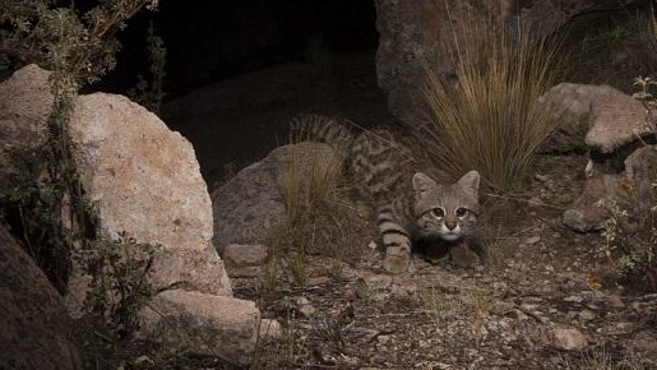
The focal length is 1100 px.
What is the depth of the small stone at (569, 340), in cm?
524.6
